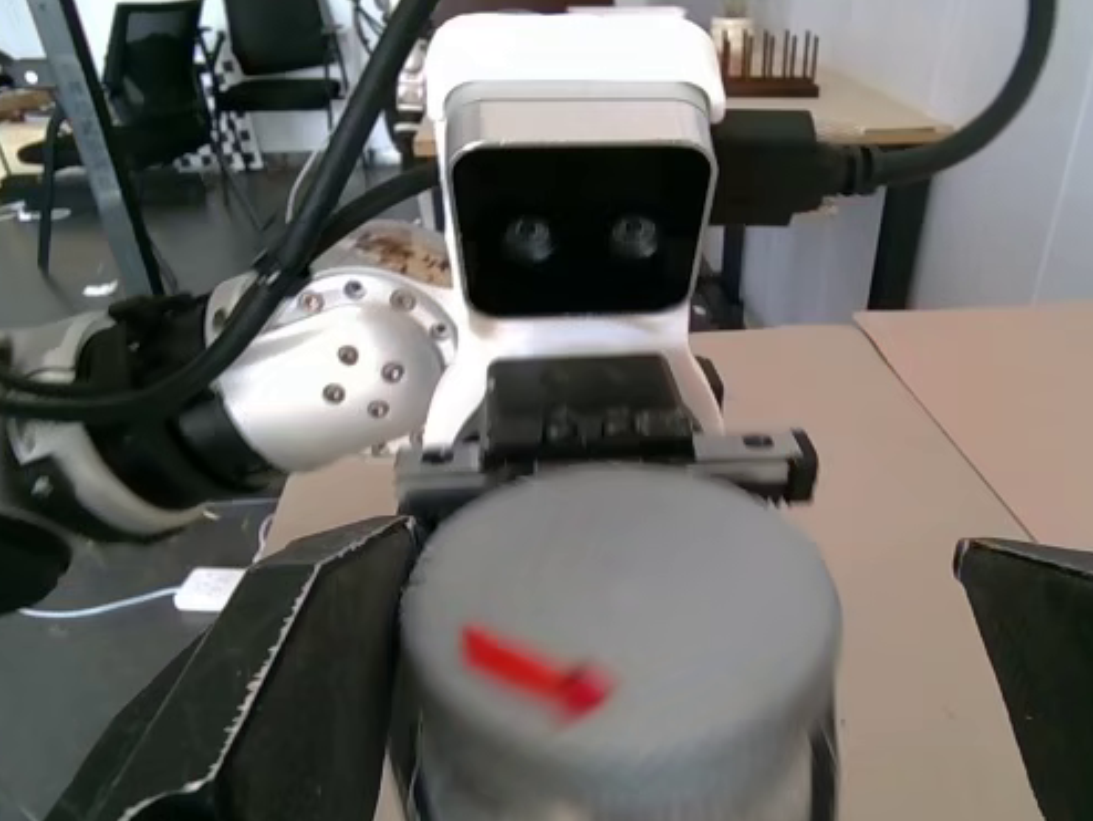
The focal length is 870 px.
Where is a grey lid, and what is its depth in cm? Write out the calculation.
Pixel: (651, 576)
Opposite edges: (403, 632), (839, 632)
Apparent span = 839 - 403 = 436 px
Real span ≈ 4.6 cm
Depth = focal length · real span / apparent span = 870 · 4.6 / 436 = 9.2 cm
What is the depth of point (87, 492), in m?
0.24
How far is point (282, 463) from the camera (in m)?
0.25
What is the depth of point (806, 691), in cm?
8.7
